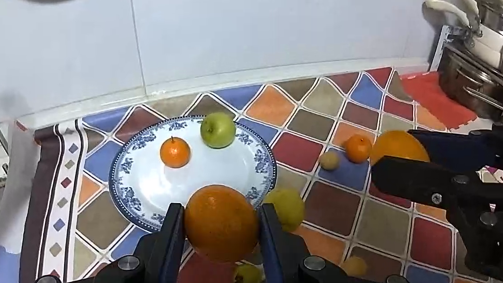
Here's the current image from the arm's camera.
(1) Could you check which is nearer to the camera, the small green fruit at (247, 277) or the tangerine at (220, 220)? Return JSON.
Solution: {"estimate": "tangerine"}
(2) How wide does the hand have to open to take the green apple at (217, 125), in centimeters? A rough figure will do. Return JSON.
Solution: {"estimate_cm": 5}
(3) For this image, determine the depth of the blue-rimmed white plate at (144, 187). (Unit: centimeters) A rough figure will do. Return JSON.
Solution: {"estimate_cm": 34}
(4) Where along the depth axis is the green apple at (217, 125), counting from the camera, in centimeters? A rough figure will do. Return JSON.
Solution: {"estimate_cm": 38}
